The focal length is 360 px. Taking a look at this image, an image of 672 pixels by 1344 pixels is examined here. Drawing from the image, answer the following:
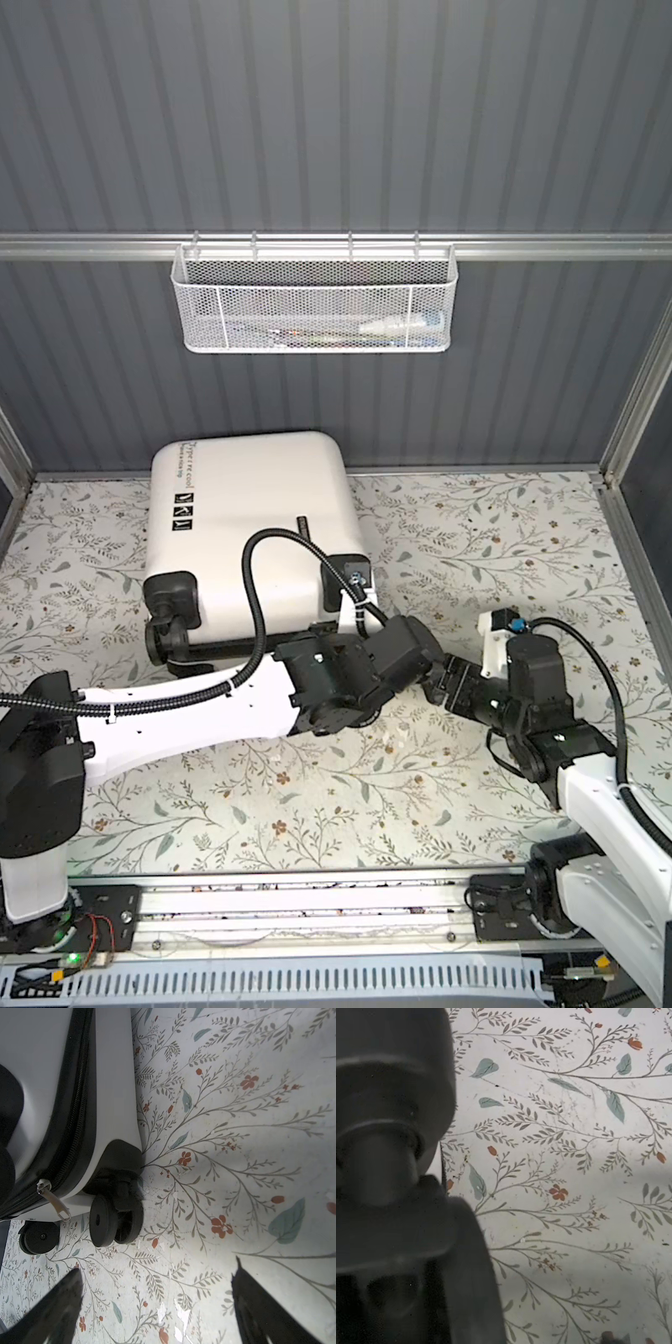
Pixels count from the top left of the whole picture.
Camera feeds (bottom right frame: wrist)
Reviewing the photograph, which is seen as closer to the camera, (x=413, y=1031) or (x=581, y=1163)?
(x=413, y=1031)

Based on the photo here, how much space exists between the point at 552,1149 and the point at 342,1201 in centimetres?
27.0

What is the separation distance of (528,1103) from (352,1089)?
11.01 inches

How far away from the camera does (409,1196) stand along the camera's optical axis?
0.081m

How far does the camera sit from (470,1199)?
296 millimetres

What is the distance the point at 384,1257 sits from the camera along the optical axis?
0.233 ft

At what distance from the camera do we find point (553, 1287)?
28.5 cm

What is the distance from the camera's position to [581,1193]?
0.325 meters

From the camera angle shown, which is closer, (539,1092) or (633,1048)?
(539,1092)

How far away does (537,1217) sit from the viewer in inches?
12.02

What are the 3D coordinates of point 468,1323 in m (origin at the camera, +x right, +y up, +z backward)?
(-0.008, -0.027, -0.072)

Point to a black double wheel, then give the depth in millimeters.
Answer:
(395, 1335), 80 millimeters

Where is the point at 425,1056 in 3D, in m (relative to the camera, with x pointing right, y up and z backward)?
(-0.020, 0.029, -0.089)

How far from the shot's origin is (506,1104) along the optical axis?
1.132 feet

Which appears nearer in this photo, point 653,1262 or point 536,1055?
point 653,1262

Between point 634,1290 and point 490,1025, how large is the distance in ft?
0.878

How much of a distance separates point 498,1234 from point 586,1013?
0.271 meters

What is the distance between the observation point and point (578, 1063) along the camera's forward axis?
389 mm
